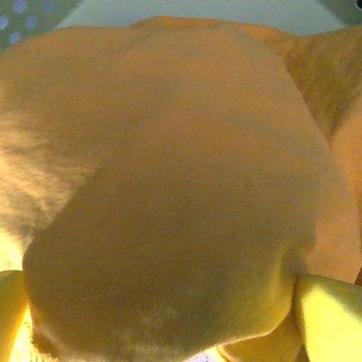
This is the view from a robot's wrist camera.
Sideways distance, fingertips to the t-shirt near <156, 173> (centimetres)? Leave out the unit. Use signs: + is right.
-0.1

Project the fingertip-to-t-shirt near <156, 173> vector onto the approach axis: how long is it (centimetres)? Leave out the unit.
1.4

Check the wrist cam and decide if the hand goes up or down to aim at the t-shirt near <156, 173>.
up

